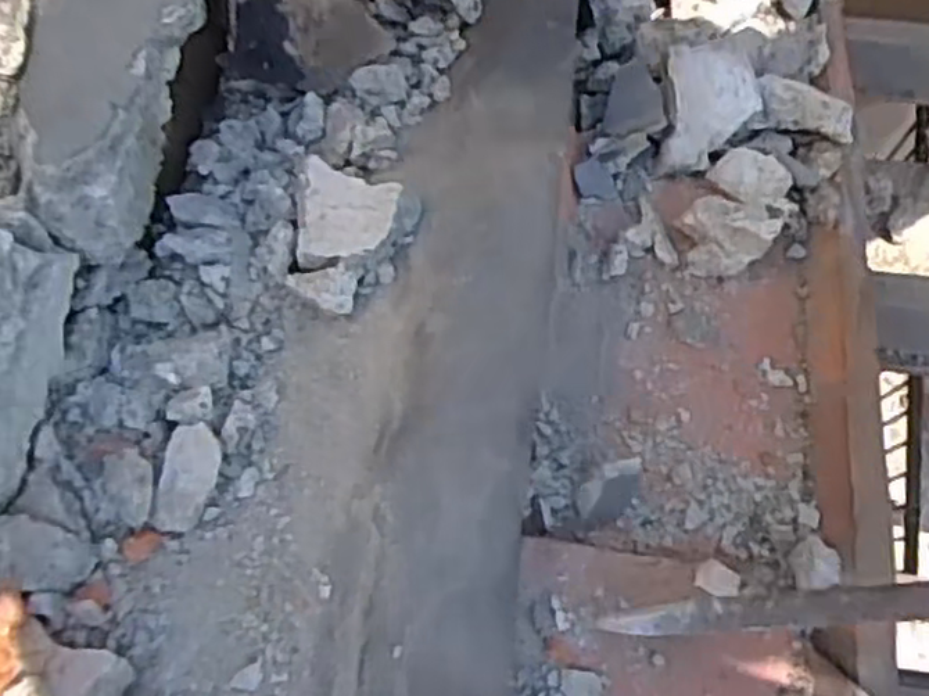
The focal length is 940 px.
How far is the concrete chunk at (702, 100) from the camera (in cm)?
48.5
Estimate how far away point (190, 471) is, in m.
0.344
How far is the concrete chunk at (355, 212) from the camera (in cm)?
40.9
